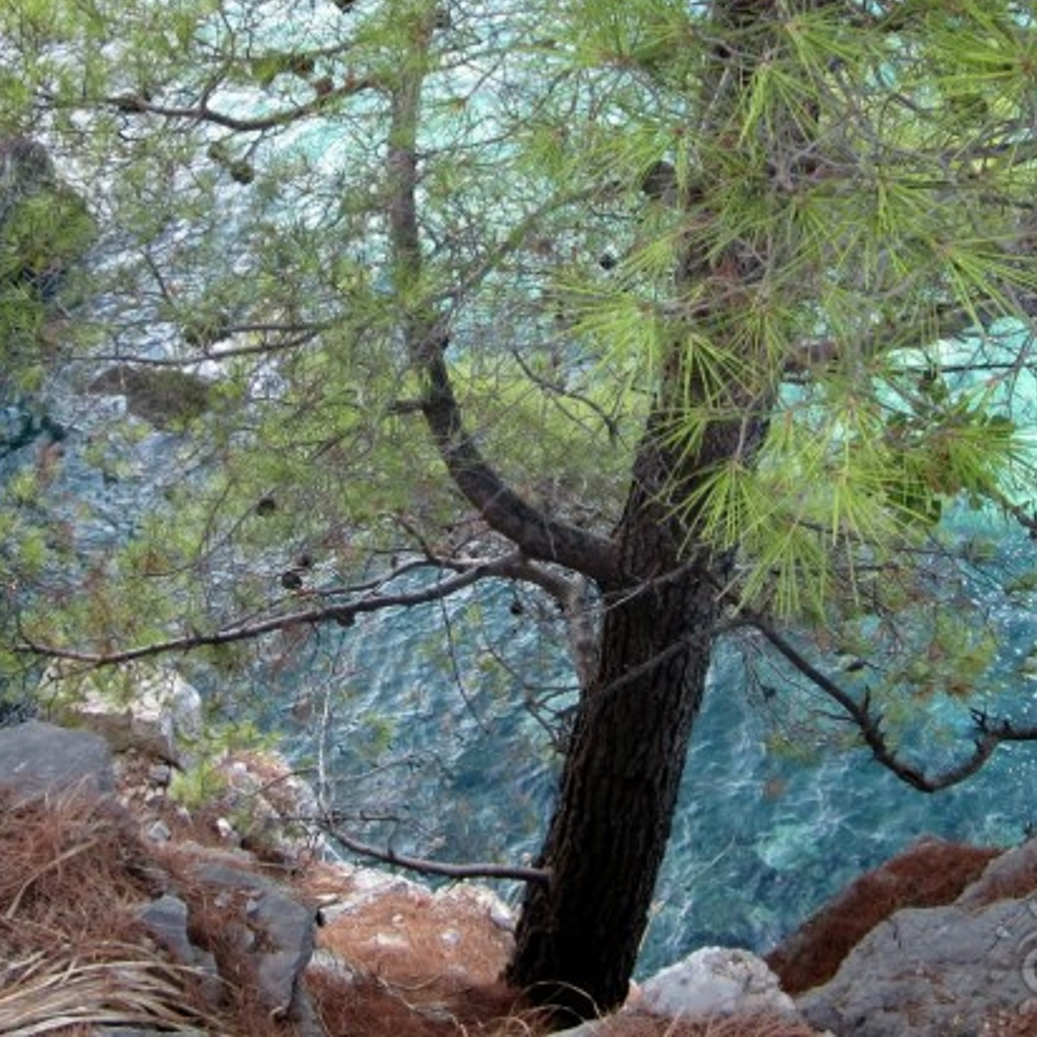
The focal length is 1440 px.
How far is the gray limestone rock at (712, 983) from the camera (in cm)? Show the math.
Edges: (627, 1005), (793, 1001)
Physical span ≈ 26.9 cm
Apparent span = √((793 - 627)² + (1005 - 1001)²) = 166 px
Distance from the camera = focal length × physical span / apparent span = 1440 × 26.9 / 166 = 233.3 cm
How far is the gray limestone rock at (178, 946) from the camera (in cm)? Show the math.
Edges: (141, 905), (224, 996)
Physical span ≈ 18.1 cm
Apparent span = √((224 - 141)² + (996 - 905)²) = 123 px
Distance from the camera = focal length × physical span / apparent span = 1440 × 18.1 / 123 = 211.9 cm
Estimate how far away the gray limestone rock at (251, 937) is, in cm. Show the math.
Edges: (202, 862), (321, 1036)
Physical span ≈ 33.5 cm
Apparent span = √((321 - 202)² + (1036 - 862)²) = 211 px
Distance from the camera = focal length × physical span / apparent span = 1440 × 33.5 / 211 = 228.6 cm
